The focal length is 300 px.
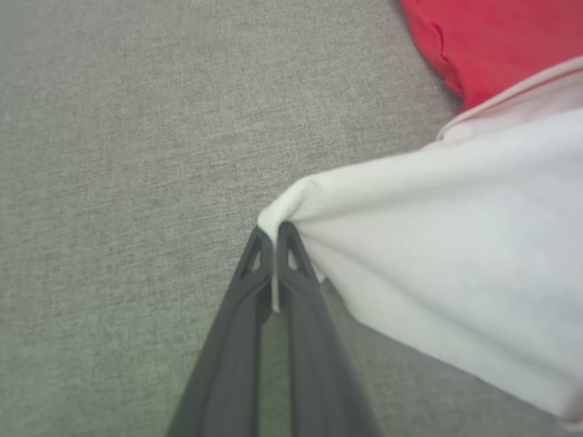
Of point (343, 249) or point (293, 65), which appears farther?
point (293, 65)

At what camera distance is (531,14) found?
141 mm

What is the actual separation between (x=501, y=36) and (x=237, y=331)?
0.563 feet

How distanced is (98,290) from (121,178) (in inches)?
1.86

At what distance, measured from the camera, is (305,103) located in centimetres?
13.3

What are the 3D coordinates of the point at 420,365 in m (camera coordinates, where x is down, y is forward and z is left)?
(0.048, 0.097, -0.042)

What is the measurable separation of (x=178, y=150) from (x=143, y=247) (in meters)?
0.045

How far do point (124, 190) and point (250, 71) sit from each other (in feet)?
0.266

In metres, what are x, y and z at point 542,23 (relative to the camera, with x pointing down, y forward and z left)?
(-0.097, 0.138, -0.125)

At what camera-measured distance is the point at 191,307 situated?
4.18 inches

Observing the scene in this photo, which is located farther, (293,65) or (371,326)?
(293,65)

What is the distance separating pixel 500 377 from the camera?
0.094 m

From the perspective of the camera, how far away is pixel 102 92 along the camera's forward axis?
0.147m

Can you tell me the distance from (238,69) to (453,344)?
5.81 inches

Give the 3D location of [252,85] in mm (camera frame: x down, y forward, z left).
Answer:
(-63, 139, 19)

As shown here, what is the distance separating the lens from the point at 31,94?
0.153 m

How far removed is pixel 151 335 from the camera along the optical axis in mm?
104

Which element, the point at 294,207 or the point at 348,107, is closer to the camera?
the point at 294,207

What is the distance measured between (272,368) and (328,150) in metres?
0.084

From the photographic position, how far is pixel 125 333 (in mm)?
105

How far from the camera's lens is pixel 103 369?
10.1 cm
